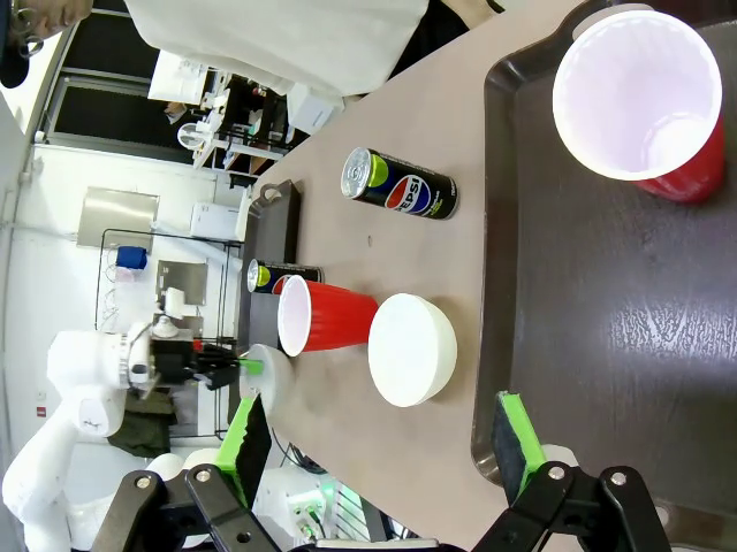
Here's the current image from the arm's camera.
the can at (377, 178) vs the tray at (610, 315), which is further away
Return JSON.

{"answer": "can"}

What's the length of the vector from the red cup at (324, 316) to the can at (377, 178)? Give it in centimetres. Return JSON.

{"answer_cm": 17.6}

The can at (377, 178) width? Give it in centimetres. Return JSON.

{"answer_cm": 4.8}

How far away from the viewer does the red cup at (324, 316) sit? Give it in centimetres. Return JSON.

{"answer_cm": 46.8}

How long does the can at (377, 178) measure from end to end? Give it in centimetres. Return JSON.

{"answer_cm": 12.1}

